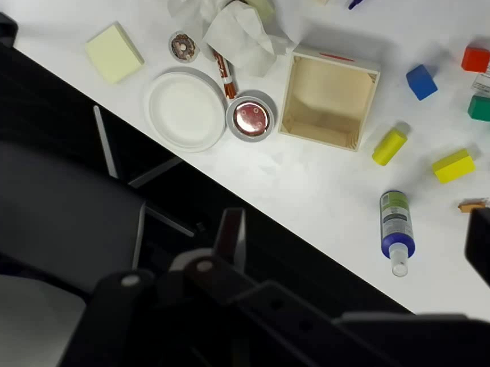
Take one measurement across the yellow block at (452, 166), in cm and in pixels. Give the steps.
Physical size ≈ 6.3 cm
Opposite edges: (435, 175), (472, 157)
Size in the image = √((472 − 435)² + (175 − 157)²) = 41 px
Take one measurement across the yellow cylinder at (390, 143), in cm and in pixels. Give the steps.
Physical size ≈ 6.2 cm
Opposite edges: (376, 161), (400, 132)
Size in the image = √((400 − 376)² + (161 − 132)²) = 38 px
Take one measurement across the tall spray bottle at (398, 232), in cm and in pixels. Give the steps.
Physical size ≈ 4.9 cm
Opposite edges: (381, 234), (413, 232)
Size in the image = √((413 − 381)² + (234 − 232)²) = 32 px
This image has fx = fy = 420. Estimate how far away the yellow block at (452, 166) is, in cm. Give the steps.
Distance = focal length × physical size / size in the image = 420 × 6.3 / 41 = 64.5 cm
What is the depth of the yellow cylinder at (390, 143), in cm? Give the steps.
Distance = focal length × physical size / size in the image = 420 × 6.2 / 38 = 68.5 cm
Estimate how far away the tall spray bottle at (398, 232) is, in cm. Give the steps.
Distance = focal length × physical size / size in the image = 420 × 4.9 / 32 = 64.3 cm
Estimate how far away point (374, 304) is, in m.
1.837
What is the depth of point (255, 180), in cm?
80.4
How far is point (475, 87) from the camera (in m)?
0.641
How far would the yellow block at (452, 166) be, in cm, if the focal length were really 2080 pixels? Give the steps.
Distance = focal length × physical size / size in the image = 2080 × 6.3 / 41 = 319.6 cm
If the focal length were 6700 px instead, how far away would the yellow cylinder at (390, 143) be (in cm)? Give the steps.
Distance = focal length × physical size / size in the image = 6700 × 6.2 / 38 = 1093.2 cm
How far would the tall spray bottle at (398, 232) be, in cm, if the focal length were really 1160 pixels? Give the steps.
Distance = focal length × physical size / size in the image = 1160 × 4.9 / 32 = 177.6 cm
